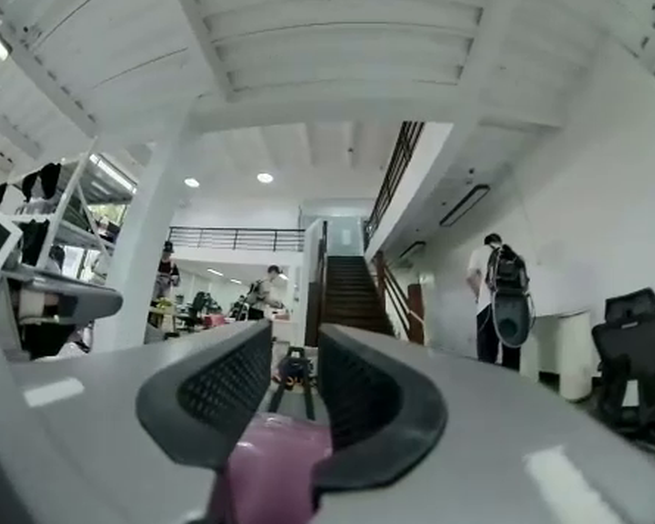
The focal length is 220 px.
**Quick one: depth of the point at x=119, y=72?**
About 0.98m

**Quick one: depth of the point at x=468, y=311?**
About 3.60m

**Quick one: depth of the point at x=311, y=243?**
About 3.35m

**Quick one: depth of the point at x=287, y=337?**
About 3.24m

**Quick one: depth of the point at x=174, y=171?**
About 1.34m

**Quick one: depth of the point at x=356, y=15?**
About 0.88m

